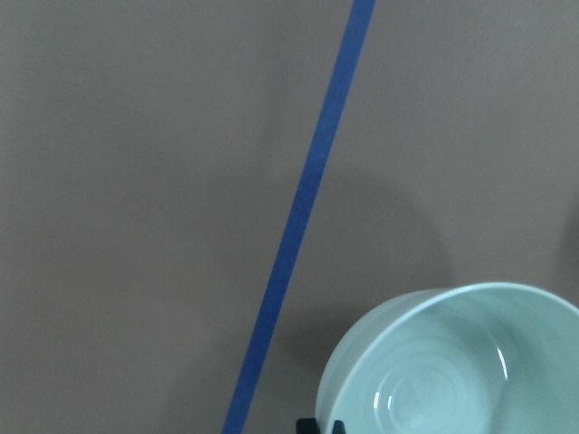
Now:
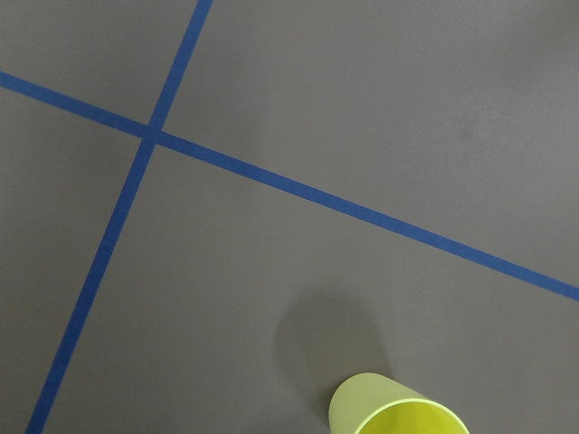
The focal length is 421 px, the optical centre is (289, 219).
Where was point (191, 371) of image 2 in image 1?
[491, 124]
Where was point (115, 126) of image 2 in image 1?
out of view
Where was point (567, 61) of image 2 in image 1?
out of view
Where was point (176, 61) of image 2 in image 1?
out of view
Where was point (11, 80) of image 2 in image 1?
out of view
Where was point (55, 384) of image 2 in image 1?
[321, 140]
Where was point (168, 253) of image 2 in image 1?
out of view
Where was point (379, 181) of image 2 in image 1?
out of view
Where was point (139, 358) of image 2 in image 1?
[425, 106]
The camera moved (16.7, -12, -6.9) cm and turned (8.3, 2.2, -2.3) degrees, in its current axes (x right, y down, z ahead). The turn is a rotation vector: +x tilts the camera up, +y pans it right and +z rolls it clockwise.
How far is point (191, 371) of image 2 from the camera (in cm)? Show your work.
In image 1: (491, 124)
Lens distortion: small
With the camera's turn undone = (491, 124) rotated by (-8.3, -2.2, 2.3) degrees = (470, 195)
Parallax in x = 470 − 191 = 279 px
Pixels from centre = 470 − 289 = 181 px
Depth = (focal length × move right − pixels from centre × move ahead) / parallax = (421 × 16.7 − 181 × (-6.9)) / 279 = (7030.7 − (-1248.9)) / 279 = 8279.6 / 279 = 29.7 cm
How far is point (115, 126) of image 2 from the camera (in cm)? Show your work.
In image 1: out of view, so can't triangulate
Depth ≈ 29.7 cm
